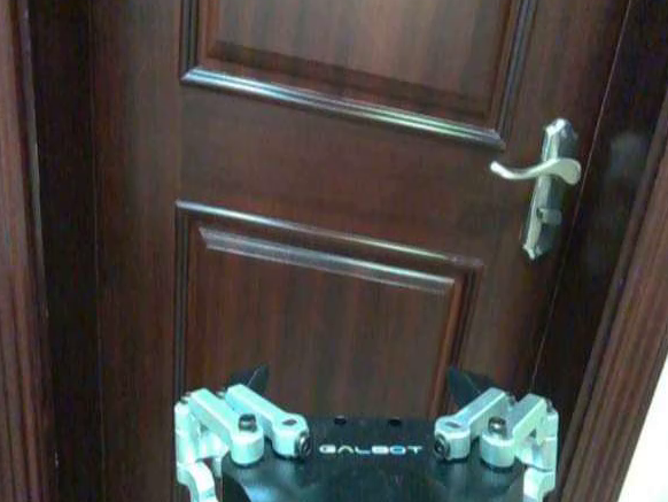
(1) How far is the spot at (490, 64) from where the picture was taken in centimeters?
Solution: 49
(2) Could you estimate how far the dark wooden door at (325, 202) is from the camera in centimeters?
Solution: 54
(3) In this image, is the spot at (211, 497) over 9.4 centimetres away from the camera?
Solution: yes
(4) how far the spot at (490, 64) from the dark wooden door at (325, 202)
Answer in centimeters.
Solution: 26
